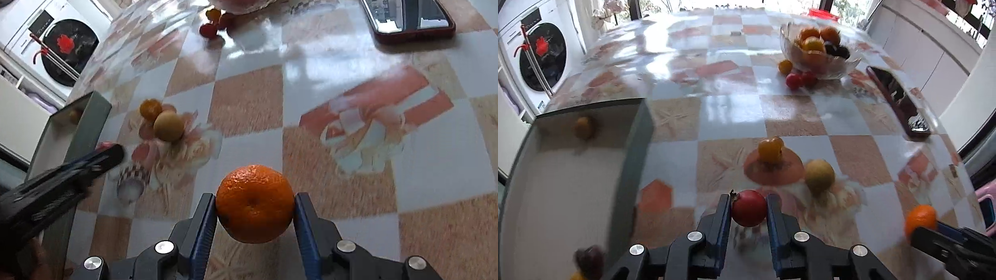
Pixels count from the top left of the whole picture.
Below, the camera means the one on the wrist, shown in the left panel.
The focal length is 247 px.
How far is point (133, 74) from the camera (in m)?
0.315
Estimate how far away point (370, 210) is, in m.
0.116
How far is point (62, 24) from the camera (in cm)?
111.1
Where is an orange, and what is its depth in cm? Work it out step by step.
Position in the image: (254, 204)
Edge pixels: (254, 164), (254, 244)
Apparent size = 244 - 164 = 80 px
Actual size: about 3.7 cm
Depth = focal length * actual size / apparent size = 247 * 3.7 / 80 = 11.4 cm
